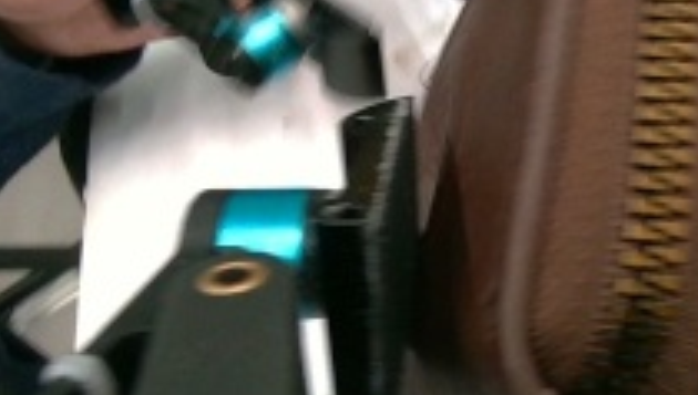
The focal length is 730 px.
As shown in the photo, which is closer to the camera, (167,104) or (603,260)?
(603,260)

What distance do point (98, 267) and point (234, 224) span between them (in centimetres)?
20.3

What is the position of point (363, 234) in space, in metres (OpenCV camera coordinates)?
(0.002, 0.004, 0.081)

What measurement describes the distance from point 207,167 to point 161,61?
0.112 meters

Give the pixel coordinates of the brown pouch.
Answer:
[599, 197]

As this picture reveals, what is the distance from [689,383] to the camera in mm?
75

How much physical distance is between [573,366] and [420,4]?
208 mm

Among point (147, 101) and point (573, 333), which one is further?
point (147, 101)

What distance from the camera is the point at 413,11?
0.264 m

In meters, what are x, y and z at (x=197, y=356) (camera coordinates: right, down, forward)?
(-0.013, 0.014, 0.066)

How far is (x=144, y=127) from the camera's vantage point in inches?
12.97

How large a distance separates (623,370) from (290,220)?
0.139ft

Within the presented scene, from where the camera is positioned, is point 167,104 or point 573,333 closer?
point 573,333

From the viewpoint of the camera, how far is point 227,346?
0.067 metres

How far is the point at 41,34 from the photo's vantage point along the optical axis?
0.274 m

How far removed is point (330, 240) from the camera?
0.082 meters

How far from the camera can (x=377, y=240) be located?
8.2cm

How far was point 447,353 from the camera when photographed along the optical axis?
91 millimetres
